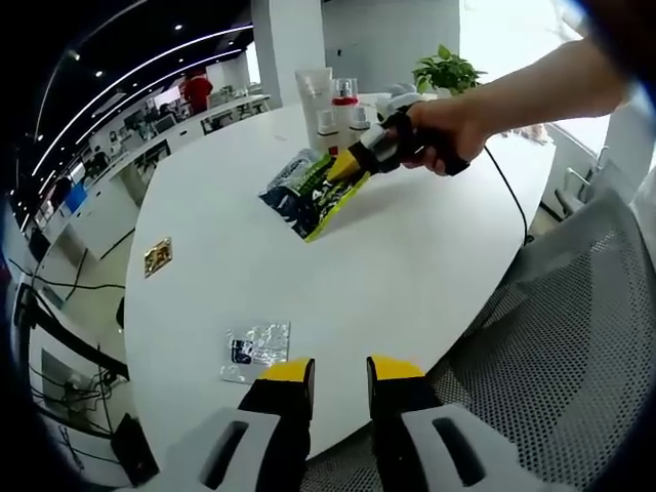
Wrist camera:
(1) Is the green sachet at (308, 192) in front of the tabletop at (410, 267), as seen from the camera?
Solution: No
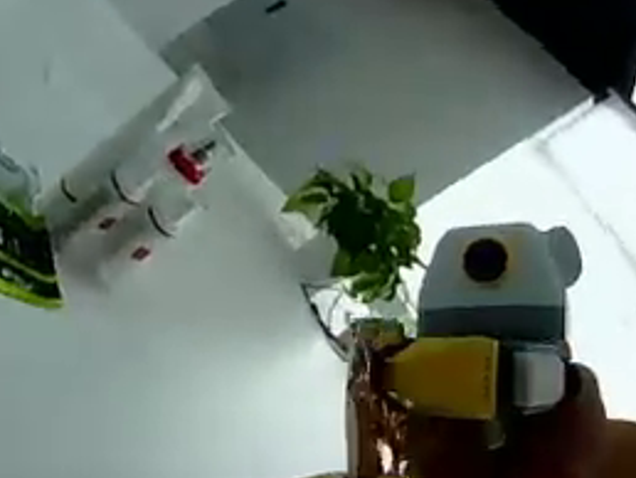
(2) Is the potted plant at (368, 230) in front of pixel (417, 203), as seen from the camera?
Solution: Yes
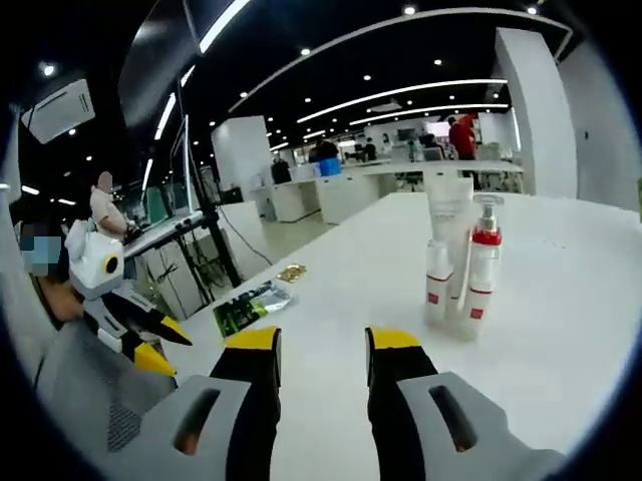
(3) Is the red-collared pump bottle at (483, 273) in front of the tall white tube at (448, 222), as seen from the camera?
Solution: Yes
